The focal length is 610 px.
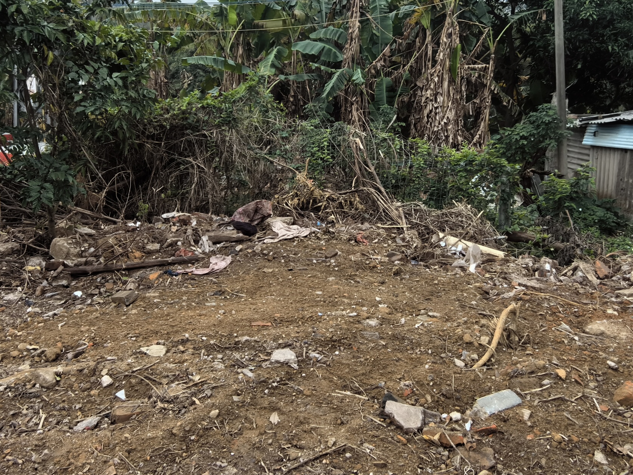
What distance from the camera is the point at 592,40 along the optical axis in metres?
14.0

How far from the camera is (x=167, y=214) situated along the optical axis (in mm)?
6044

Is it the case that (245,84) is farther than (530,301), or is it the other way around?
(245,84)

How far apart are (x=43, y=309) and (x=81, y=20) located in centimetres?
232

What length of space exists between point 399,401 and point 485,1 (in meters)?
10.6

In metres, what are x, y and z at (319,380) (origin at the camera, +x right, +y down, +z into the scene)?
(0.02, 0.68, 3.09)

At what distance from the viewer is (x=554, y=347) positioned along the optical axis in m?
3.59

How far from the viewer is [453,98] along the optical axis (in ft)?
32.6

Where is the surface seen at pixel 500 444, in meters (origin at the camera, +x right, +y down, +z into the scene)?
(0.80, 0.88, 2.77)

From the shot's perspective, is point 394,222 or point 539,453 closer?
point 539,453

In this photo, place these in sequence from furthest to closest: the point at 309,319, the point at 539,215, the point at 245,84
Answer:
the point at 539,215, the point at 245,84, the point at 309,319

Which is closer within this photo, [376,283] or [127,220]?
[376,283]

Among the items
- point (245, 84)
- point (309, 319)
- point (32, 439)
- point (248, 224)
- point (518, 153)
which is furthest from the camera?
point (518, 153)

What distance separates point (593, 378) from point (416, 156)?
4.48m

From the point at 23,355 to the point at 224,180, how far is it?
3.37m

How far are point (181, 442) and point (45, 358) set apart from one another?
3.84 ft

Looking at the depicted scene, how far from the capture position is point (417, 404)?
9.82ft

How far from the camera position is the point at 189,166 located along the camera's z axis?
634 cm

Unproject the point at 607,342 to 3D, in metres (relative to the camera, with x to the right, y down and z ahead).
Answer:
(1.74, 0.60, 3.72)

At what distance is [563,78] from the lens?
35.8 ft

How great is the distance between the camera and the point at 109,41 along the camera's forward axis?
197 inches

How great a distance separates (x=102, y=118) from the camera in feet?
18.0

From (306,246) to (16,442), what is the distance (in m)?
3.07
